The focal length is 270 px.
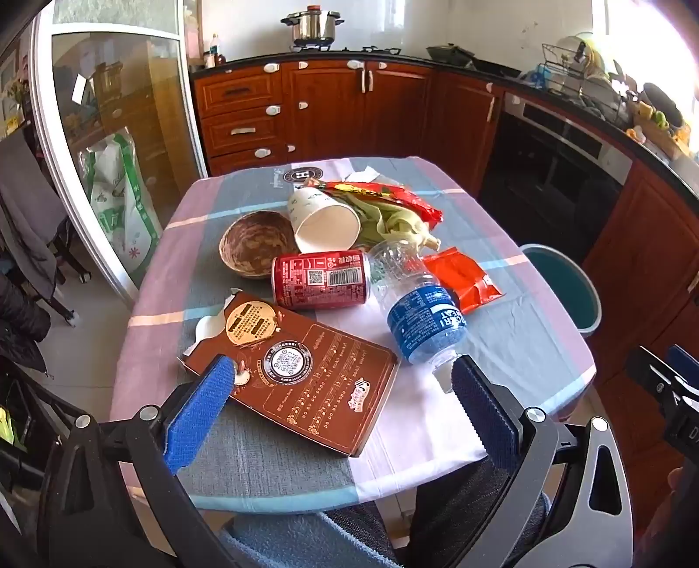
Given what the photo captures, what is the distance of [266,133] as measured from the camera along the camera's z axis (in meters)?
1.14

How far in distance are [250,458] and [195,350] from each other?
111mm

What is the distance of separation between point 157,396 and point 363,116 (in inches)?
56.14

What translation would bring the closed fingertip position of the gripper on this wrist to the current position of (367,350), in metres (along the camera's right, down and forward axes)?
(0.023, 0.023, 0.097)

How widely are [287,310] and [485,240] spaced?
308mm

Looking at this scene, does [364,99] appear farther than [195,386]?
Yes

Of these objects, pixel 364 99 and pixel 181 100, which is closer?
pixel 181 100

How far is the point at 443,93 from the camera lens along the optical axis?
42.57 inches

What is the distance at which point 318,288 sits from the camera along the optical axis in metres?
0.25

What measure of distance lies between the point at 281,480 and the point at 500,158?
1239 mm

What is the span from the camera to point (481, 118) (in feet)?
3.00

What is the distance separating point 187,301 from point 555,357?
430 millimetres

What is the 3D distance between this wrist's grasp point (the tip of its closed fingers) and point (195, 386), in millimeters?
72

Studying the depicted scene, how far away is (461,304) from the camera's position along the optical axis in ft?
0.84

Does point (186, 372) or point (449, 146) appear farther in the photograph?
point (449, 146)

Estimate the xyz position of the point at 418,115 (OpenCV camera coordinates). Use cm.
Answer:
(43.1, -94.2, 124.1)

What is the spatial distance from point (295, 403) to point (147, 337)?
0.625 feet

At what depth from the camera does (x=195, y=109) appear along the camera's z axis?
0.92 m

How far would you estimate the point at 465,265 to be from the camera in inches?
11.37

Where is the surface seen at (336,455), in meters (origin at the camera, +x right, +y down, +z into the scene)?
(-0.004, 0.135, 0.182)

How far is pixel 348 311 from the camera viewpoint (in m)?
0.27

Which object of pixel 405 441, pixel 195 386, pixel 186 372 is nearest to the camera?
pixel 195 386

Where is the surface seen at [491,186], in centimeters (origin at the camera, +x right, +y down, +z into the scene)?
(67.3, -43.8, 101.2)

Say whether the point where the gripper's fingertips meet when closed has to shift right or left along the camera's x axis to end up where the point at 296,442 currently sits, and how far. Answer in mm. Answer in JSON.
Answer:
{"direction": "left", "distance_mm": 36}

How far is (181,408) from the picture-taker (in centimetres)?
6.9

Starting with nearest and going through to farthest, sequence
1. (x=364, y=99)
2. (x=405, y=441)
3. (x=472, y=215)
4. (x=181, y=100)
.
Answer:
(x=405, y=441), (x=472, y=215), (x=181, y=100), (x=364, y=99)

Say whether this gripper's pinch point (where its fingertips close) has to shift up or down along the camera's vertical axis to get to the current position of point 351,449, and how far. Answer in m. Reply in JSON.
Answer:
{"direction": "down", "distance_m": 0.087}
